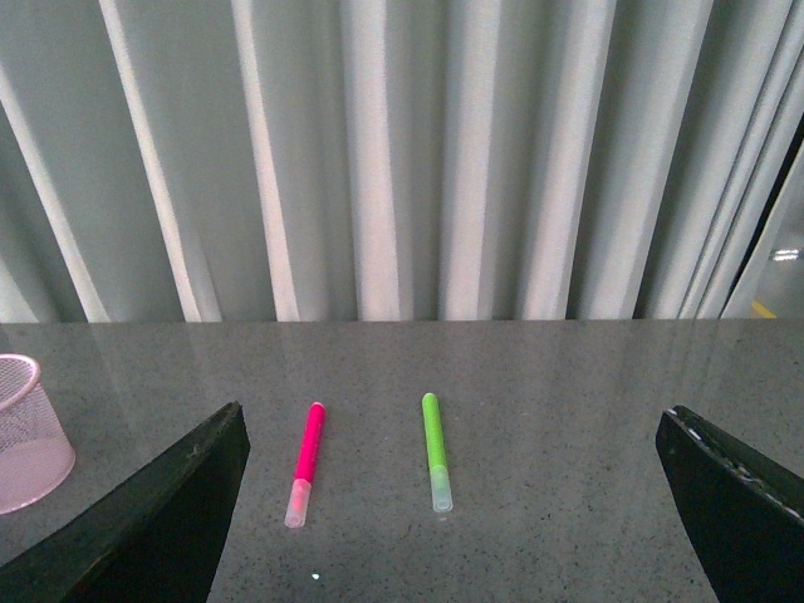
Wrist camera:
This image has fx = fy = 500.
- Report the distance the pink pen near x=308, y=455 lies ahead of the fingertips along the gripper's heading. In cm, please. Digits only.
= 24.2
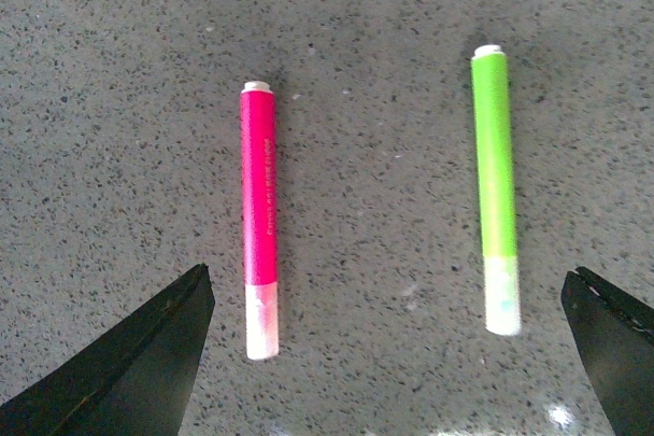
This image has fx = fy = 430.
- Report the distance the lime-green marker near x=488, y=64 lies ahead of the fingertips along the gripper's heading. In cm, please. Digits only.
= 11.7
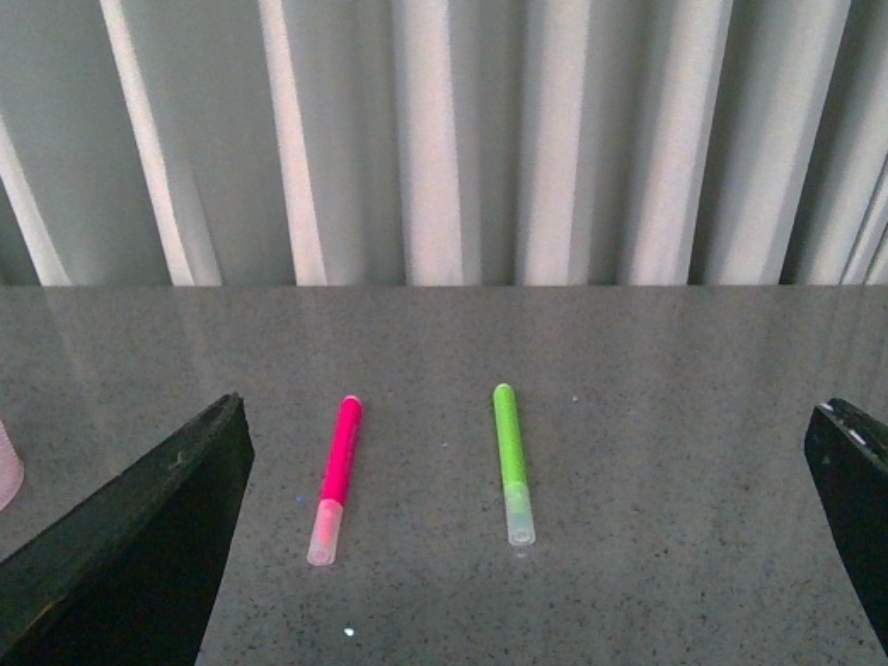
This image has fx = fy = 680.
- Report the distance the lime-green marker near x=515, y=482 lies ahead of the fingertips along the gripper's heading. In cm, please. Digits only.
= 22.7
